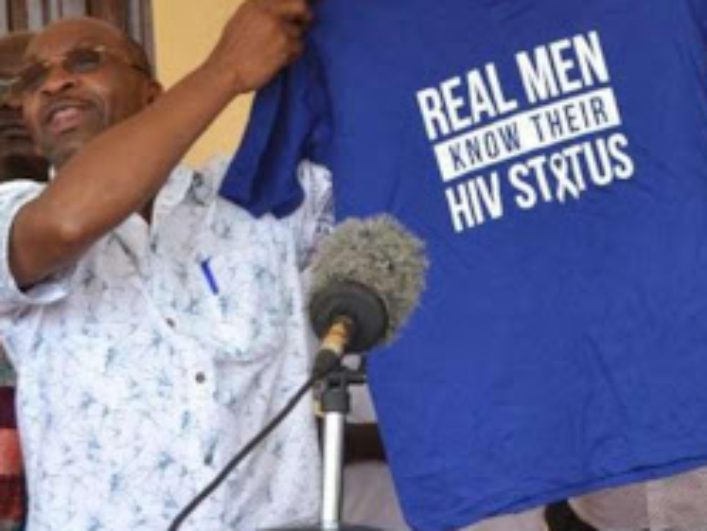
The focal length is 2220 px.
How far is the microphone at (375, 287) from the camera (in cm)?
229.1
